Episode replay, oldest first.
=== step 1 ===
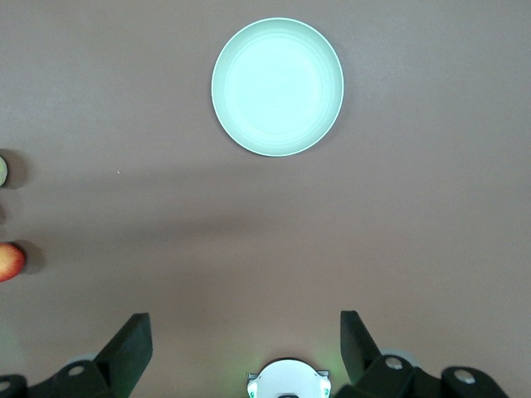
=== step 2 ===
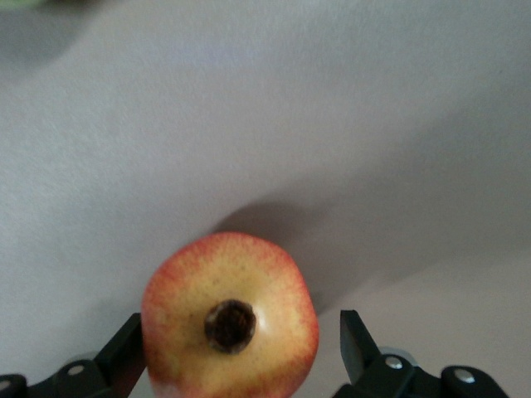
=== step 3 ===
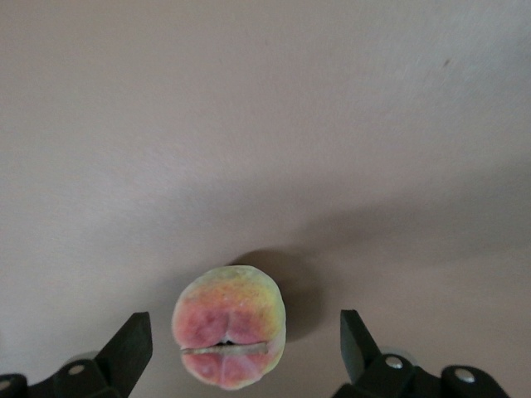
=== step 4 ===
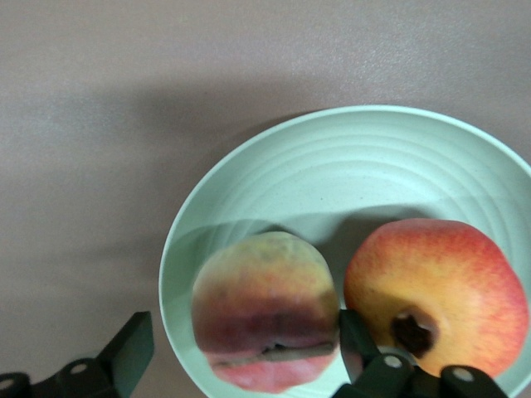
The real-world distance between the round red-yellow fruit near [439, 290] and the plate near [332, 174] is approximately 3 inches.
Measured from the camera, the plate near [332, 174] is 7 inches away.
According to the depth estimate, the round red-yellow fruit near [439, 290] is 5 inches from the camera.
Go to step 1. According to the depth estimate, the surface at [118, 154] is 24 inches from the camera.
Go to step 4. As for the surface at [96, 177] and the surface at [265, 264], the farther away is the surface at [96, 177].
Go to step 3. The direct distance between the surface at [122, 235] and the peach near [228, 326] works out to 5 inches.
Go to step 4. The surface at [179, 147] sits 7 inches from the camera.
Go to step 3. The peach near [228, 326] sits 8 inches from the camera.
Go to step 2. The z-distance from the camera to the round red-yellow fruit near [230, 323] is 4 inches.
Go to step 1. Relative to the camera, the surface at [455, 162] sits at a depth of 23 inches.
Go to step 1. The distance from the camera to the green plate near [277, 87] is 22 inches.
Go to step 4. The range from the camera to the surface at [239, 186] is 7 inches.
